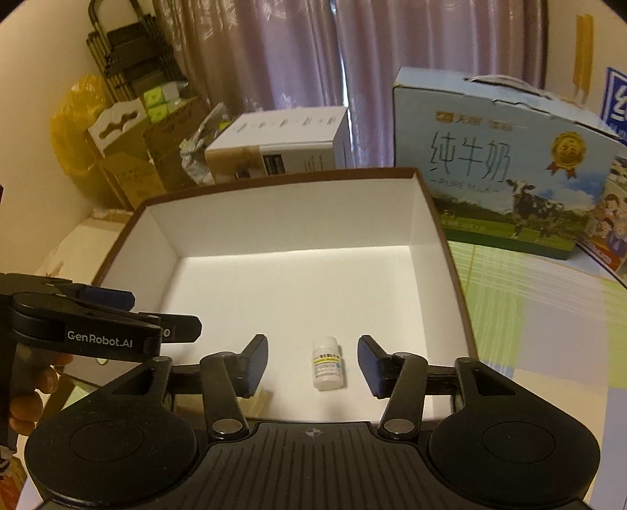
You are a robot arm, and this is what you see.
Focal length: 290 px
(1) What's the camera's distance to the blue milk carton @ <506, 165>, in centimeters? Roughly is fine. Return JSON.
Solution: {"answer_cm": 25}
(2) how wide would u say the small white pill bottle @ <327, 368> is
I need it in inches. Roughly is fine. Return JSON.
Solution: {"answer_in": 1}
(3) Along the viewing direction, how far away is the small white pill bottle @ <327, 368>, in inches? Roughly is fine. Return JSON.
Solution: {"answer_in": 10}
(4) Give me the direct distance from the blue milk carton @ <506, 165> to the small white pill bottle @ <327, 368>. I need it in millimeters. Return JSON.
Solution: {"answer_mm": 282}
